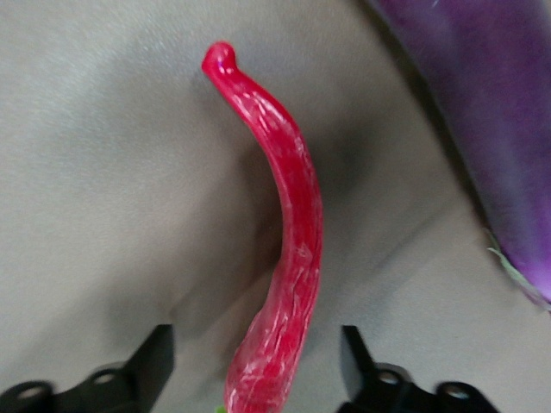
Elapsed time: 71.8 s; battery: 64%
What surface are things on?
They are on a plain, light greyish-beige surface.
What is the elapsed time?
71.8 s
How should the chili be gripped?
Grip it gently across its narrow middle so that it isn't crushed.
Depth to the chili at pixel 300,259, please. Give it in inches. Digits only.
5
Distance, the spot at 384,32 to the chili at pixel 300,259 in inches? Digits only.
4
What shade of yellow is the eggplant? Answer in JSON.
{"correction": "The eggplant is purple, not yellow."}
